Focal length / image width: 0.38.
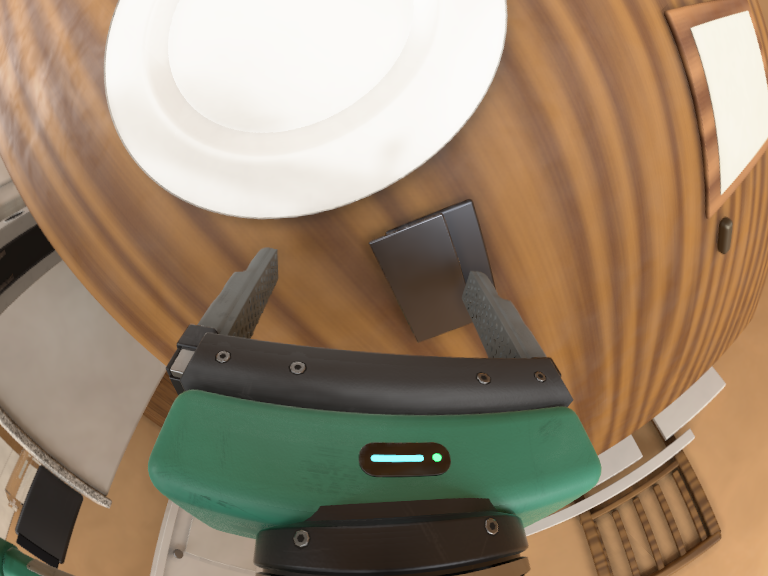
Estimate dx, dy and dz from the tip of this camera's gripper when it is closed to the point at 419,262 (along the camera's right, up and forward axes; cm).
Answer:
(2.8, 0.8, 1.6)

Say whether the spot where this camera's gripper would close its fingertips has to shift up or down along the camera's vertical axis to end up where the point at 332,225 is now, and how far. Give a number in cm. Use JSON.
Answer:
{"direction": "up", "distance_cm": 3.1}

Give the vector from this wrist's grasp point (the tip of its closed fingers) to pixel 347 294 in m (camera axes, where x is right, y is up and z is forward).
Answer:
(-0.020, -0.012, 0.037)

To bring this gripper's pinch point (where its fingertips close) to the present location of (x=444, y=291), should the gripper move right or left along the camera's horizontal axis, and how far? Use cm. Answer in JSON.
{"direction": "right", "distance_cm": 4.6}

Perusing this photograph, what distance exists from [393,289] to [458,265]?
1.78 inches

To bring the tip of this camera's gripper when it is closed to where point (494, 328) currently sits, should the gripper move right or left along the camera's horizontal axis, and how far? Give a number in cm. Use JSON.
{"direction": "right", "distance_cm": 5.7}

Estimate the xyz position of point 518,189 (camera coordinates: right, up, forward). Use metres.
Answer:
(0.086, 0.063, 0.165)

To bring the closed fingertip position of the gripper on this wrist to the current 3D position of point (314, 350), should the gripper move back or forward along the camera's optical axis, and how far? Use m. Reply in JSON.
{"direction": "back", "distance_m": 0.089}

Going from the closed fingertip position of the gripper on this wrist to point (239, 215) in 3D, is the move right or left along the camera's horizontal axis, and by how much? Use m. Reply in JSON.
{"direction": "left", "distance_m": 0.077}

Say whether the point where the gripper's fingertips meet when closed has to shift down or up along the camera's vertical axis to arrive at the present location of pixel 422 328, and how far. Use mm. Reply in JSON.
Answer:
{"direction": "down", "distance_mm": 37}

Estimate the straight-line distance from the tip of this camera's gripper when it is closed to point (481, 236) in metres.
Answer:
0.073

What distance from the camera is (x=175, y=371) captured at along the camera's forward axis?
7.0 cm

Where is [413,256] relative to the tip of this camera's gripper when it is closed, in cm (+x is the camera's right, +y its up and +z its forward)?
(2.4, 1.2, 1.3)

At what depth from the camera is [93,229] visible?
0.154m

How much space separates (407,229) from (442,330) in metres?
0.084

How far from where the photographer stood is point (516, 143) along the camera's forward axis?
149 mm

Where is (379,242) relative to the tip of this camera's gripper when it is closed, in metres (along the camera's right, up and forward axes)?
(0.003, 0.019, 0.007)

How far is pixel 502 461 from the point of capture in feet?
0.173

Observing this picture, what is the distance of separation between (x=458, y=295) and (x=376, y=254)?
2.53 inches

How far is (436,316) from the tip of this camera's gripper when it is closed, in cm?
6.5
